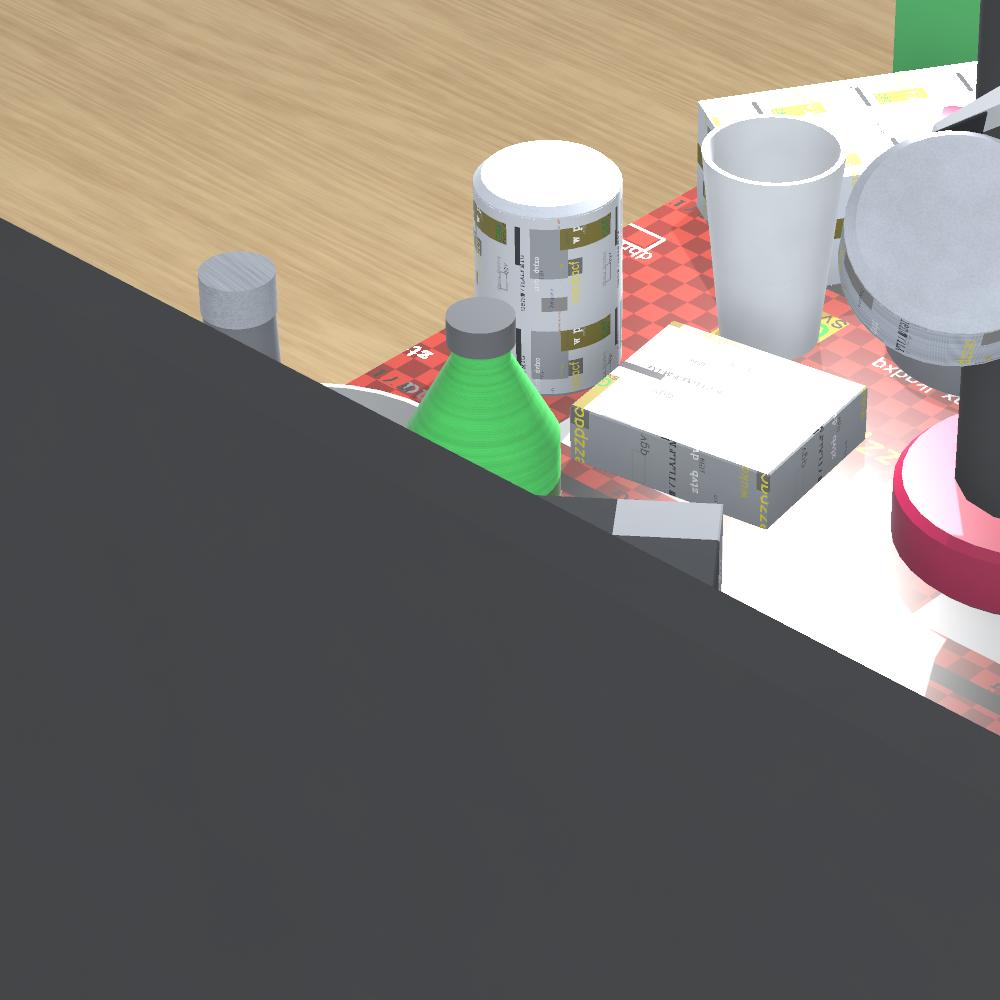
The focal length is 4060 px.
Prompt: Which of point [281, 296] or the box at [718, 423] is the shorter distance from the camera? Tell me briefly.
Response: It looks like the box at [718, 423] is nearer.

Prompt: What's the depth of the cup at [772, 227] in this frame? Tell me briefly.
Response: It's about 2.00 metres away.

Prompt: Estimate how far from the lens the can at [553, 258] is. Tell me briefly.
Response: It's 1.99 metres away.

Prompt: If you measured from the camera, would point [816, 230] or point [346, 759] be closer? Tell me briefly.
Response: Point [346, 759] sits closer.

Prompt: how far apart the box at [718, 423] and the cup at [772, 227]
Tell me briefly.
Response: It comes to 0.11 metres.

